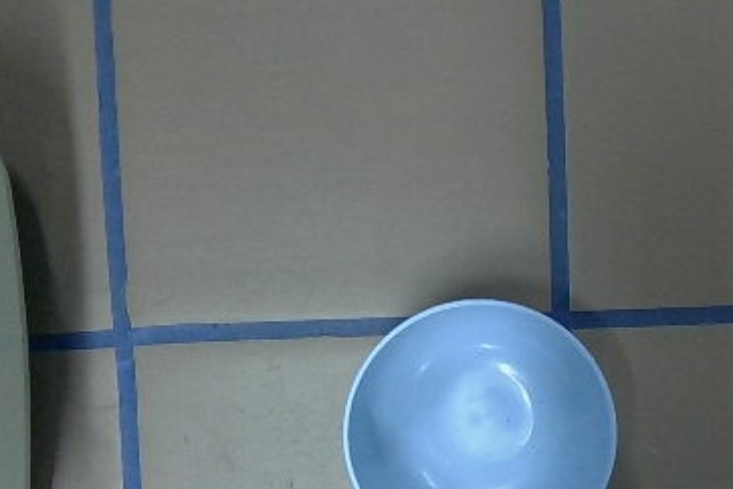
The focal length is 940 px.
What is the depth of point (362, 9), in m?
0.505
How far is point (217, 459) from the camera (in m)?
0.524
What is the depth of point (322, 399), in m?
0.522
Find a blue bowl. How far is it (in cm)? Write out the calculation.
Location: (479, 425)
Edge pixels: (344, 434), (614, 434)
Apparent span = 614 - 344 = 270 px
True span ≈ 13.8 cm
Distance = focal length × true span / apparent span = 940 × 13.8 / 270 = 48.0 cm
